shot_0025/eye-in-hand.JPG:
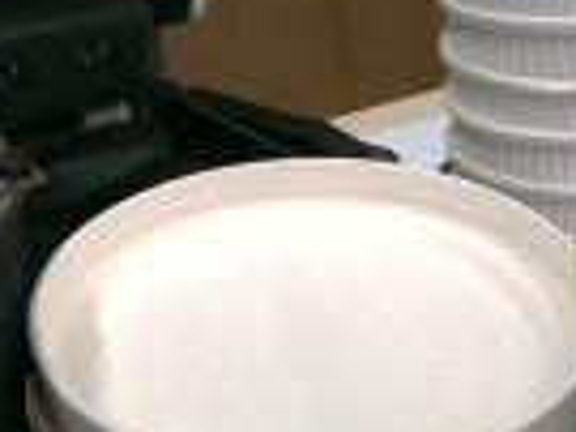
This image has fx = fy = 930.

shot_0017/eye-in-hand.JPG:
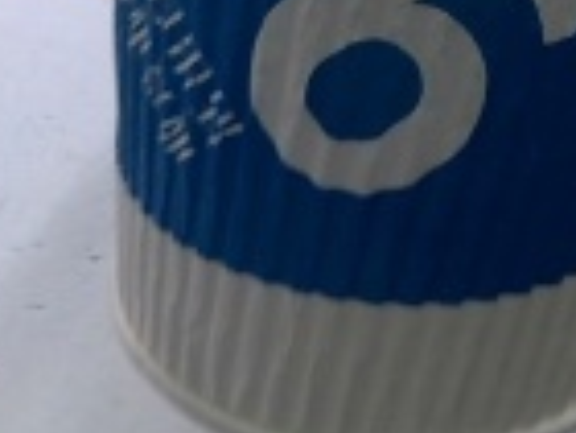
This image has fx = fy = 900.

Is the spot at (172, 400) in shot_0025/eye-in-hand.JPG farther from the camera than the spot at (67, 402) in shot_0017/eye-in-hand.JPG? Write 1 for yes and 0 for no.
0
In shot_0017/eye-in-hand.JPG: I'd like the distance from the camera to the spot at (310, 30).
Approx. 0.081 meters
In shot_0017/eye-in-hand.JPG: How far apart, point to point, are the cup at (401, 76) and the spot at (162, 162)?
Approx. 0.029 meters
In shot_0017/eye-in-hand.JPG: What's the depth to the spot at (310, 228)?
Approx. 0.090 meters
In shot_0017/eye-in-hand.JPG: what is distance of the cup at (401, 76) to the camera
Approx. 0.082 meters
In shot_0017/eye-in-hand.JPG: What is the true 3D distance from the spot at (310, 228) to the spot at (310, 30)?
Approx. 0.020 meters
